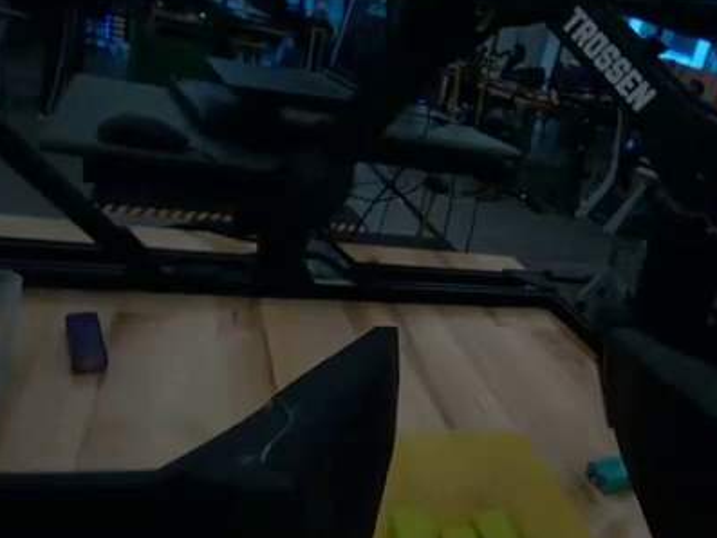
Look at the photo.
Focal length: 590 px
### distance camera point (248, 282)
Use cm.
Roughly 67.5 centimeters

### What's the distance from my viewpoint to point (270, 163)? Use cm.
Roughly 93.6 centimeters

### Which is more close to camera, point (331, 412) or point (685, 125)?
Point (331, 412)

